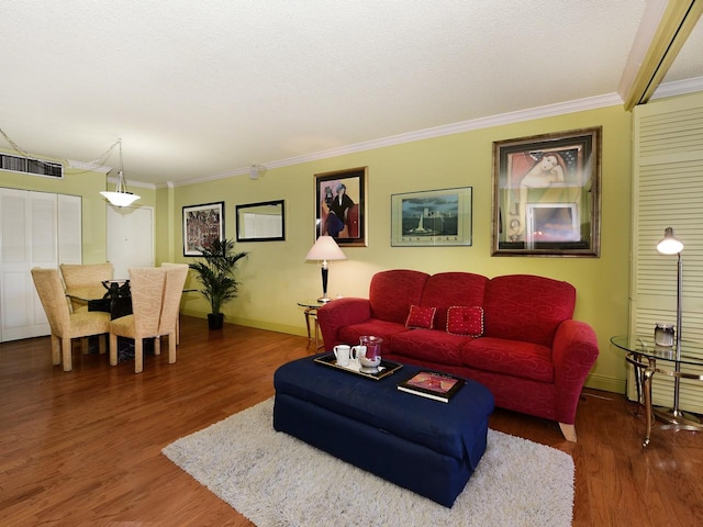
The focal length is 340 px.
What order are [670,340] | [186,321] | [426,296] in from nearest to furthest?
[670,340] < [426,296] < [186,321]

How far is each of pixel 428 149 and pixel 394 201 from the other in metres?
0.68

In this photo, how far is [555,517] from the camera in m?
1.53

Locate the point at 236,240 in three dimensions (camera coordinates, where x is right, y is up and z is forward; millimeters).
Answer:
(-1917, 376, 5668)

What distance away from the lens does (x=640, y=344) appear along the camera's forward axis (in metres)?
2.35

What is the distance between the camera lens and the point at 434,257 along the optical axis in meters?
3.76

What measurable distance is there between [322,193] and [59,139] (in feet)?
10.4

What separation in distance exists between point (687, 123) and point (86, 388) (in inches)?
207

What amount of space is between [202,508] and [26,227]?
16.5 ft

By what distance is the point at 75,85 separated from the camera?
2.71m

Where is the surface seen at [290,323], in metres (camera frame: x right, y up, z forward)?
(-0.90, -0.88, 4.98)

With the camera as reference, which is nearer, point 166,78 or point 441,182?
point 166,78

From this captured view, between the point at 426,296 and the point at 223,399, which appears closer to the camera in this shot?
the point at 223,399

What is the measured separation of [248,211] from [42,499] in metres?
4.28

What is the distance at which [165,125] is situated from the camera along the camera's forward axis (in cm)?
358

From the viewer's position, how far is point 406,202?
12.8 feet

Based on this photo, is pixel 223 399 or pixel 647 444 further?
pixel 223 399

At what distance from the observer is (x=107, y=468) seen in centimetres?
192

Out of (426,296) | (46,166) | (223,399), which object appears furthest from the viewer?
(46,166)

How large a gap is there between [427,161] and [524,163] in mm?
986

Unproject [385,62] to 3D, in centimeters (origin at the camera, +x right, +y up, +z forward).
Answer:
(24, 142, 240)

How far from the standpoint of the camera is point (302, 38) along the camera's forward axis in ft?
7.02

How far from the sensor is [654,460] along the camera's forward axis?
1.97m
